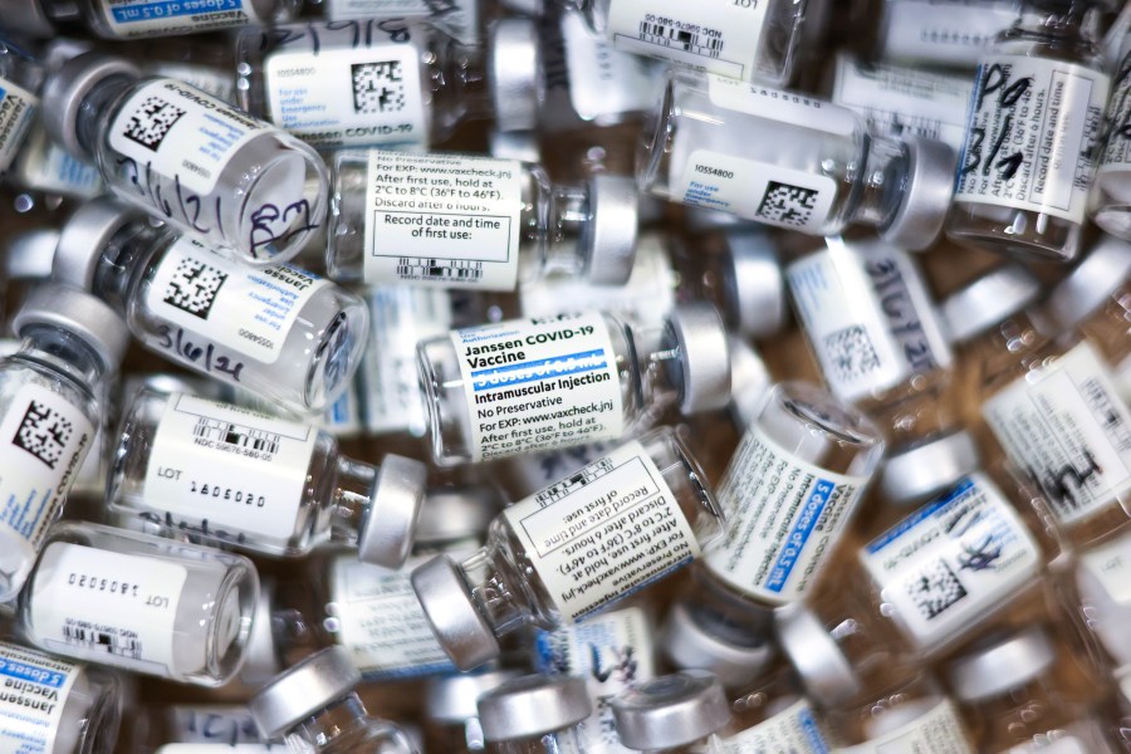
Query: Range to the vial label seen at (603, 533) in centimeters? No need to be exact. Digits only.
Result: 17
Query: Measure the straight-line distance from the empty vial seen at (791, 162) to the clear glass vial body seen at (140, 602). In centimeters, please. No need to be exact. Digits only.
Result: 9
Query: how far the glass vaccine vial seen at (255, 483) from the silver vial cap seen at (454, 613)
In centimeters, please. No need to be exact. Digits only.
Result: 3
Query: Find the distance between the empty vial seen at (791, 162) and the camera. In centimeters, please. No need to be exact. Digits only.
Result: 18
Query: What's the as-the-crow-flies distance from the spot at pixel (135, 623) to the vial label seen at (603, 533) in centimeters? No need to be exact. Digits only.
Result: 5
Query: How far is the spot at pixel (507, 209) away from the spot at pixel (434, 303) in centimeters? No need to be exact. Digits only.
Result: 2
